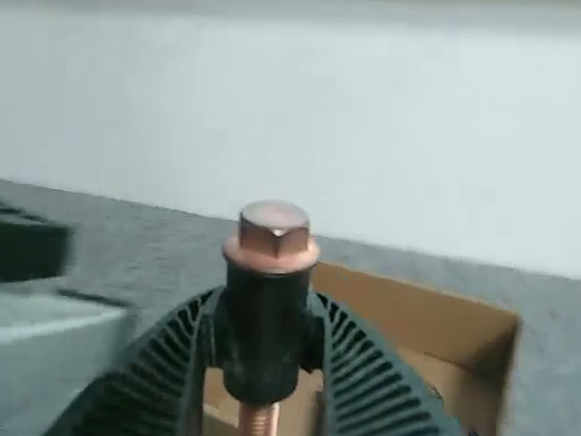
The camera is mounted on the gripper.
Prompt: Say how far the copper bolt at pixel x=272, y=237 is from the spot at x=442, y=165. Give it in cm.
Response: 36.5 centimetres

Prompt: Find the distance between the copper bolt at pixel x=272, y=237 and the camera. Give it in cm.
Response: 10.3 centimetres

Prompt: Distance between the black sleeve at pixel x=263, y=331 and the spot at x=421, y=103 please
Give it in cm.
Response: 35.6 centimetres

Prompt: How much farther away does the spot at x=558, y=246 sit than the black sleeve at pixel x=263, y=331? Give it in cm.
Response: 31.7 centimetres

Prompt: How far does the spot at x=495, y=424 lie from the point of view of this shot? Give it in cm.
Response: 26.6 centimetres

